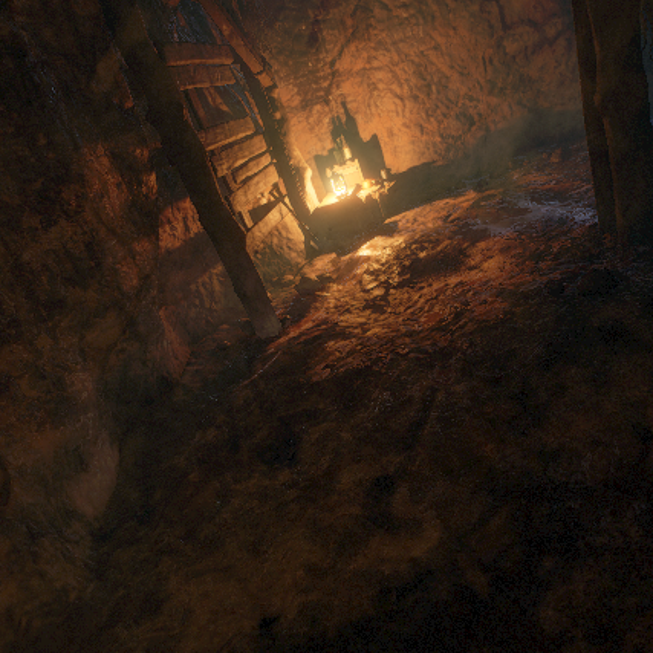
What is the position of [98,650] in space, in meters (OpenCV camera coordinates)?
(-1.24, 1.78, 2.81)

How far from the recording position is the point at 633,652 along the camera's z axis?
1825 millimetres

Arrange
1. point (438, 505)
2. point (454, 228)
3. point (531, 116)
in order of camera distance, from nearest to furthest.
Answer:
1. point (438, 505)
2. point (454, 228)
3. point (531, 116)

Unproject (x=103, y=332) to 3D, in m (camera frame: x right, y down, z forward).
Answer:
(-2.14, 0.05, 4.86)

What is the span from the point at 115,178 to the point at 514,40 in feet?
24.0

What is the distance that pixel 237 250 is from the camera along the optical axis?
5533mm

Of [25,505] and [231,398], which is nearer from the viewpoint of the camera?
[25,505]

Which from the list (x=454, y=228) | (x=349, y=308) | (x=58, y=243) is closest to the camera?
(x=58, y=243)

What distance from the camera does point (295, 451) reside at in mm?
3739

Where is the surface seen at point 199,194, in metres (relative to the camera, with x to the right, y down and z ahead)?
(-1.33, -1.40, 5.26)

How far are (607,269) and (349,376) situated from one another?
238 cm

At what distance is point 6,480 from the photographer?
10.8 ft

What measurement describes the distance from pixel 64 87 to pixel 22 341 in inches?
89.9

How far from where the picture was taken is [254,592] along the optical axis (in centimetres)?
278

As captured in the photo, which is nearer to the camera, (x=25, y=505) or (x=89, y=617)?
(x=89, y=617)

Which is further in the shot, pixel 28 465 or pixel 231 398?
pixel 231 398

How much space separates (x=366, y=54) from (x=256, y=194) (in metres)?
3.85

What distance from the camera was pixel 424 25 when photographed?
27.1ft

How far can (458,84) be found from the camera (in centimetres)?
875

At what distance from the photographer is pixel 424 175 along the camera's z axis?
914 cm

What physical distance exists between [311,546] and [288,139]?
6.93 meters

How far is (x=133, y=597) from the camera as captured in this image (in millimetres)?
3070

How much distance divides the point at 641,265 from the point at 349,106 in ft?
22.1
